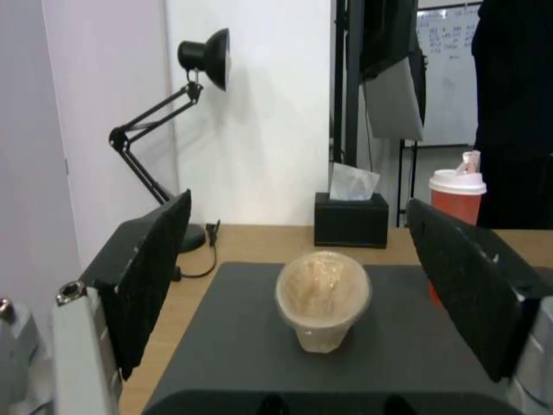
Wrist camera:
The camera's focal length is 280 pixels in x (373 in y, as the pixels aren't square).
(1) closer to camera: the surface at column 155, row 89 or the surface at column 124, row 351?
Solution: Pretty sure it's the surface at column 124, row 351.
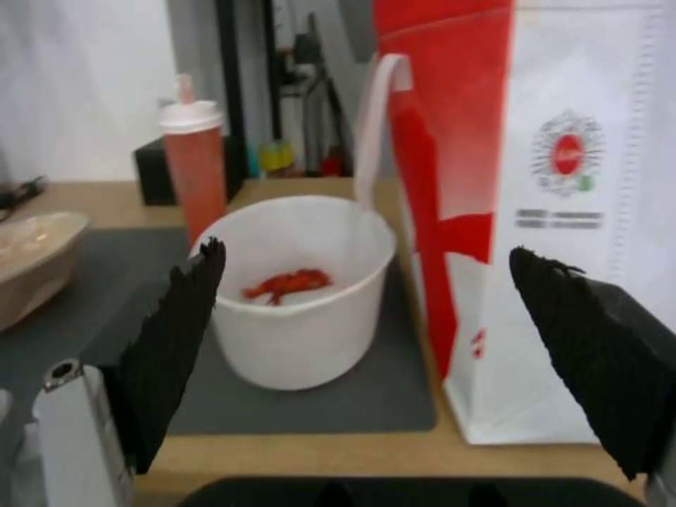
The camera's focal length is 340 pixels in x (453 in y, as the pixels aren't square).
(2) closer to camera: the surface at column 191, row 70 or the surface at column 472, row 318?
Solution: Pretty sure it's the surface at column 472, row 318.
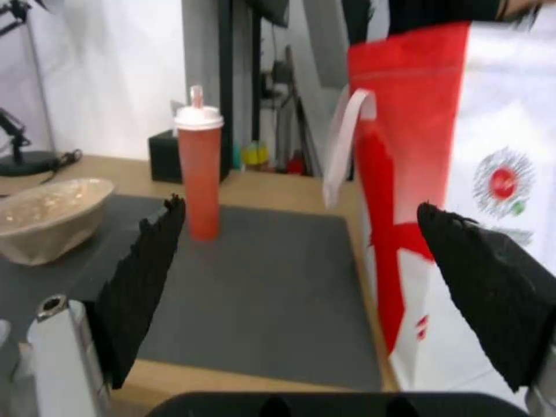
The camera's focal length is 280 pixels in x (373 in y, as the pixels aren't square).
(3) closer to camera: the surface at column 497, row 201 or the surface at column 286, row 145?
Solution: Pretty sure it's the surface at column 497, row 201.
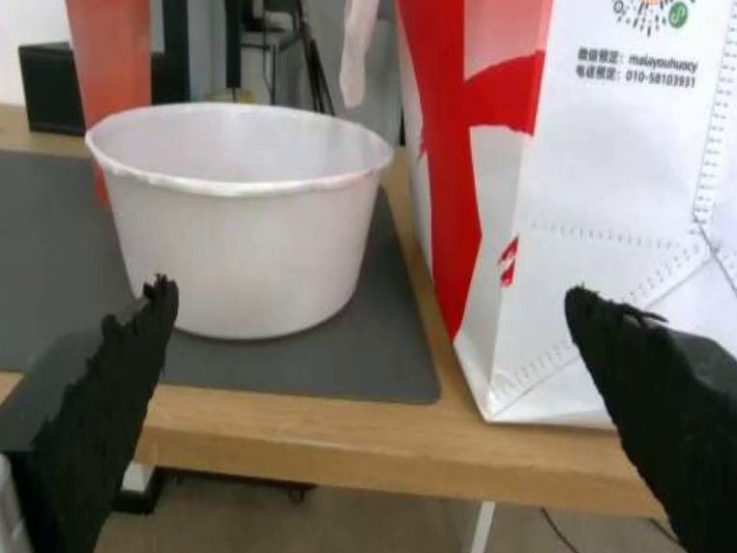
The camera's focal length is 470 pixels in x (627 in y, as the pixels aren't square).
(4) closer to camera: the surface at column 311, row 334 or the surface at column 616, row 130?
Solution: Pretty sure it's the surface at column 616, row 130.
